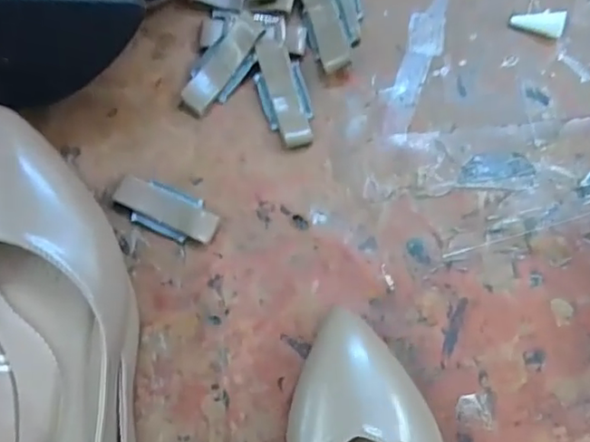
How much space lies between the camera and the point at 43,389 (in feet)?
0.980

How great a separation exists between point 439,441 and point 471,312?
7.7 cm

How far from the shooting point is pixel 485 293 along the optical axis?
33.0 centimetres

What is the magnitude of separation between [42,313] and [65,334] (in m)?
0.016

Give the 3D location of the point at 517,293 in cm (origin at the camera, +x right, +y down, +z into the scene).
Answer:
(13.4, 4.4, 32.8)

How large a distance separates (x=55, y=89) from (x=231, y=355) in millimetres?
200

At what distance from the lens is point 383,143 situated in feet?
1.160

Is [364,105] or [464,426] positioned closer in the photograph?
[464,426]

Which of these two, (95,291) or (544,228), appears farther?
(544,228)

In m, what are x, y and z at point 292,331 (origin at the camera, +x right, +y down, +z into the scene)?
(-0.001, 0.067, 0.335)

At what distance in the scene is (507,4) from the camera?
1.200 feet

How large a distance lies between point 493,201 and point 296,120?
13.1cm

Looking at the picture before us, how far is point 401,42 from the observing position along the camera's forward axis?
36.8cm

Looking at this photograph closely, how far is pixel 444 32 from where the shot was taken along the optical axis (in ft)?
1.201

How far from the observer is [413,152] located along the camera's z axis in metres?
0.351

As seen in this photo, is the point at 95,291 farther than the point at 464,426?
No

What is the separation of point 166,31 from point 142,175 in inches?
3.81

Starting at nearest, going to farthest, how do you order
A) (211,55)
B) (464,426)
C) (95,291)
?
(95,291) < (464,426) < (211,55)

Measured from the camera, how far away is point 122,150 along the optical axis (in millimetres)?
366

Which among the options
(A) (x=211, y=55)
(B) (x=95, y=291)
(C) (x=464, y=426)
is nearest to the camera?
(B) (x=95, y=291)

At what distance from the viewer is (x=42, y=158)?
0.294 meters

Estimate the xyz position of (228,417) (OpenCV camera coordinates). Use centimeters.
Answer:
(-3.8, 11.6, 32.7)

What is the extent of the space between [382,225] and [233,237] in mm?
91
